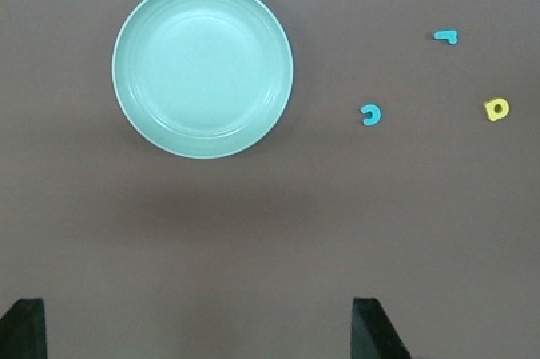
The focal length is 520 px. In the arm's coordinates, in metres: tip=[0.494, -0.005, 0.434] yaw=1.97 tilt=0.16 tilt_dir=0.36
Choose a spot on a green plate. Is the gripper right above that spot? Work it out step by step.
Green plate: at (203, 64)
Where the gripper would land: (225, 74)
Offset right in the image ~ -0.024 m
Offset up in the image ~ 0.012 m
Image right, in the arm's axes = (cos(yaw), sin(yaw)) = (cos(1.97), sin(1.97)) = (-0.389, 0.921)
Image up, in the arm's axes = (-sin(yaw), cos(yaw)) = (-0.921, -0.389)
Move = offset right * image right + offset up * image up = -0.024 * (-0.389, 0.921) + 0.012 * (-0.921, -0.389) = (-0.002, -0.027) m
Target = tip + move = (0.494, -0.005) + (-0.002, -0.027) = (0.492, -0.032) m
Distance to move = sqrt((-0.002)**2 + (-0.027)**2) = 0.027 m
Lined up (within 0.02 m)? 0.027 >= 0.02, so no
